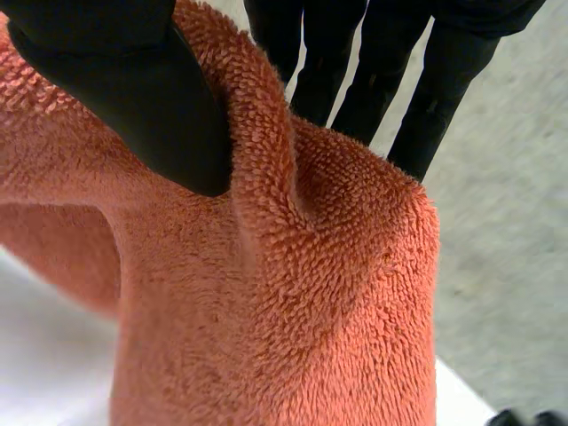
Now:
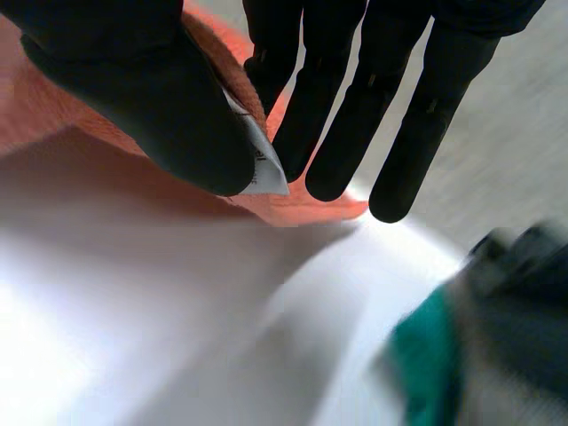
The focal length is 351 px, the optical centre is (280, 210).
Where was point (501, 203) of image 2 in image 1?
[509, 343]
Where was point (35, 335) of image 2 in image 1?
out of view
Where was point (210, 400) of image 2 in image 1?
out of view
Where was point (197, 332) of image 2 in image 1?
out of view
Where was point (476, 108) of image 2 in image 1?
[491, 254]
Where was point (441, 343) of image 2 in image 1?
out of view
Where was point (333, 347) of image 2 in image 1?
out of view
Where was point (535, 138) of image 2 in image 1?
[544, 291]
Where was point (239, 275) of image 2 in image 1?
out of view
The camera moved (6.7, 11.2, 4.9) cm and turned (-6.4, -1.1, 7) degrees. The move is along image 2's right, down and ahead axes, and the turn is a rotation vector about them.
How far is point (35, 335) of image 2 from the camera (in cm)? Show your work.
Same point in image 1: out of view, so can't triangulate
Depth ~ 15.2 cm
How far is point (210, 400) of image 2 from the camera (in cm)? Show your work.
Same point in image 1: out of view, so can't triangulate
Depth ~ 16.7 cm
